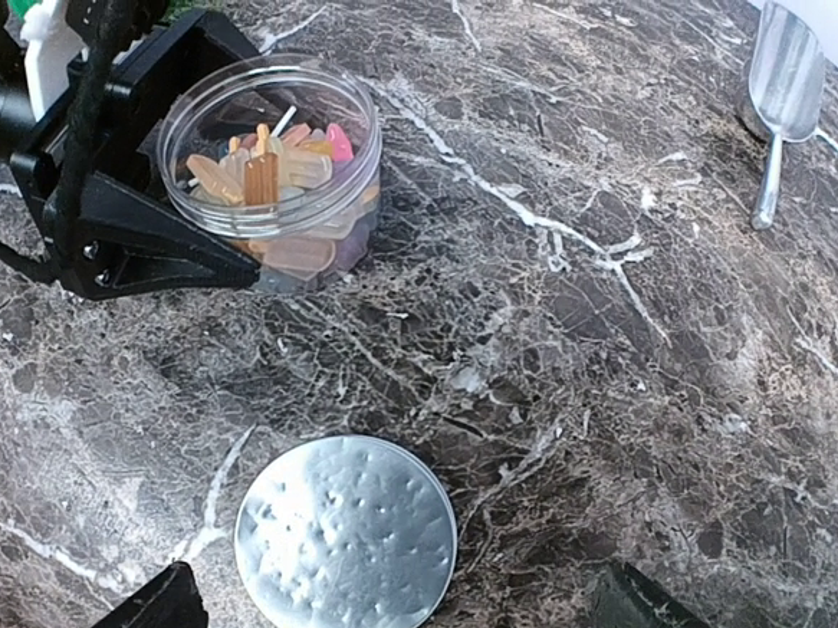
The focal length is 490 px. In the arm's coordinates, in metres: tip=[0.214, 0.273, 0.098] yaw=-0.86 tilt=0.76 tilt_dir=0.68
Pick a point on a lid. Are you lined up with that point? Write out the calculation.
Lid: at (345, 539)
Going straight down, the gripper lands at: (392, 555)
Offset right in the image: about -0.017 m
Offset up in the image: about 0.006 m
Image right, in the arm's axes = (cos(yaw), sin(yaw)) = (cos(-0.86), sin(-0.86)) = (0.652, -0.758)
Image up, in the arm's axes = (-sin(yaw), cos(yaw)) = (0.758, 0.652)
Move = offset right * image right + offset up * image up = -0.017 * (0.652, -0.758) + 0.006 * (0.758, 0.652) = (-0.007, 0.017) m
Goal = tip + move = (0.214, 0.273) + (-0.007, 0.017) = (0.207, 0.290) m
Length of the move = sqrt((-0.007)^2 + 0.017^2) = 0.018 m
Lined up (within 0.02 m)? 0.018 < 0.02, so yes
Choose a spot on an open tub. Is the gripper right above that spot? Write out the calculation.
Open tub: at (327, 230)
Going straight down, the gripper lands at: (392, 555)
Offset right in the image: about -0.025 m
Offset up in the image: about 0.114 m
Image right, in the arm's axes = (cos(yaw), sin(yaw)) = (cos(-0.86), sin(-0.86)) = (0.652, -0.758)
Image up, in the arm's axes = (-sin(yaw), cos(yaw)) = (0.758, 0.652)
Move = offset right * image right + offset up * image up = -0.025 * (0.652, -0.758) + 0.114 * (0.758, 0.652) = (0.070, 0.093) m
Goal = tip + move = (0.214, 0.273) + (0.070, 0.093) = (0.284, 0.366) m
Length of the move = sqrt(0.070^2 + 0.093^2) = 0.116 m
Lined up (within 0.02 m)? 0.116 >= 0.02, so no
